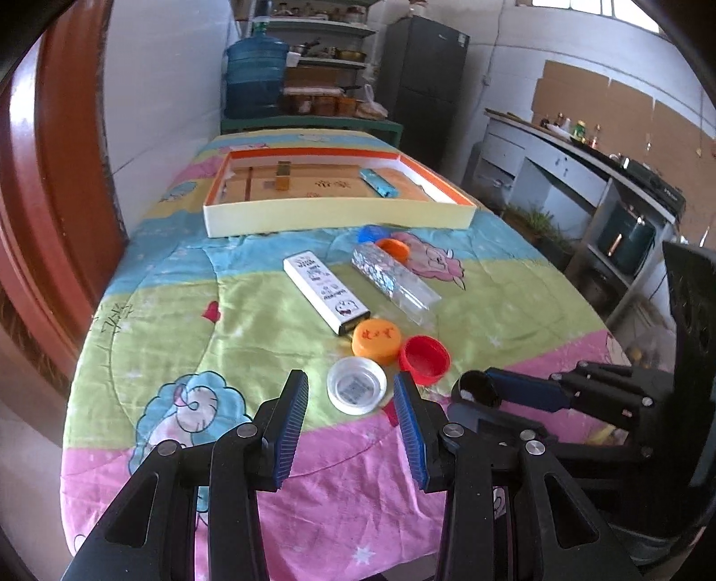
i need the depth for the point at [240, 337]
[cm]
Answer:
16.1 cm
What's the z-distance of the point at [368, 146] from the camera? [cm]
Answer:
61.6 cm
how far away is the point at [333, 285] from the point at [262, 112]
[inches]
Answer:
44.1 in
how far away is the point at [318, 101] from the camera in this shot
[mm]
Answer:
967 mm
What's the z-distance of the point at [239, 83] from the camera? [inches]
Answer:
30.8 in
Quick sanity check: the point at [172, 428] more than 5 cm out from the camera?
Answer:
yes
